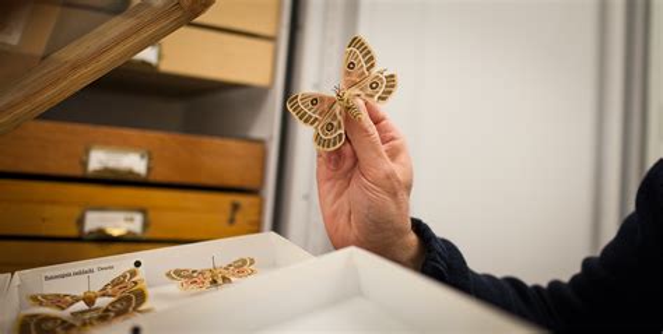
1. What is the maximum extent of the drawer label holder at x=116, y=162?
About 3.3 in
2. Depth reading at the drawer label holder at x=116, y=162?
About 28.9 in
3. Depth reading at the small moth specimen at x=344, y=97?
About 16.9 in
